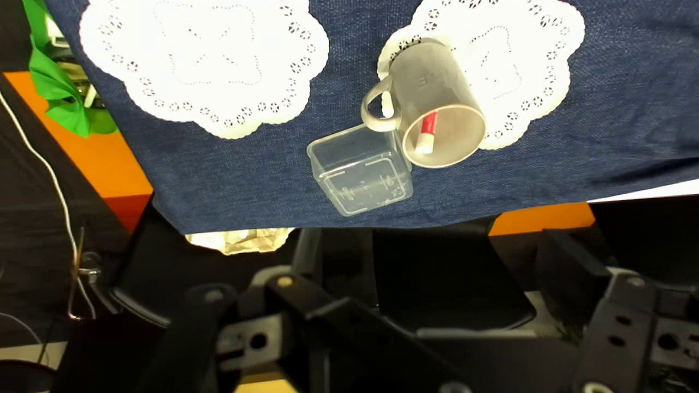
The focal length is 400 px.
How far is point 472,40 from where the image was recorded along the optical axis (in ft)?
1.494

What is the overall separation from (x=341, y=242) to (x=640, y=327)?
1957 millimetres

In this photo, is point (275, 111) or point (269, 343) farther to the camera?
point (275, 111)

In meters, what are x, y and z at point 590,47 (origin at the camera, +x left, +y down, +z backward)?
(-0.284, -0.179, -0.479)

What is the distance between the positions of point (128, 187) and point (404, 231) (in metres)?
1.110

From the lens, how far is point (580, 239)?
2142 millimetres

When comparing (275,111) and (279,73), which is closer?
(279,73)

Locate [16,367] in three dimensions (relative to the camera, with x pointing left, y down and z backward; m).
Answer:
(1.441, 0.729, -1.718)

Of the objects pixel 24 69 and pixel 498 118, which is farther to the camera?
pixel 24 69

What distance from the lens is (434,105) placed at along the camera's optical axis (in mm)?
387

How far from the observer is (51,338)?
2.348 metres

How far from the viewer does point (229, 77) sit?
46.6 cm

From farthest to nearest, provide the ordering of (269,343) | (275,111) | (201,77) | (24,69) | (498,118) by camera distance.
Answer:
1. (24,69)
2. (498,118)
3. (275,111)
4. (201,77)
5. (269,343)

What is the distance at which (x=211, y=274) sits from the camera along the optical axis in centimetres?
91.5

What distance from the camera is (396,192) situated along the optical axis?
22.66 inches

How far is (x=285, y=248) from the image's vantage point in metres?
1.049

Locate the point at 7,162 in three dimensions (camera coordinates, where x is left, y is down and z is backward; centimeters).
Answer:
(123.5, -12.2, -143.7)

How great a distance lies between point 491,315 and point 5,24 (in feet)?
4.881

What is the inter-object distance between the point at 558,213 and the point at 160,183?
1.940 meters

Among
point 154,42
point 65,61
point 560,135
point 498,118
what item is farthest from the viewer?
point 65,61

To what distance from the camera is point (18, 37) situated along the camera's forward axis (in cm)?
109.4

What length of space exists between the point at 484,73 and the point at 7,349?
3176 millimetres

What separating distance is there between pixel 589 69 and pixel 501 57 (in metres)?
0.127
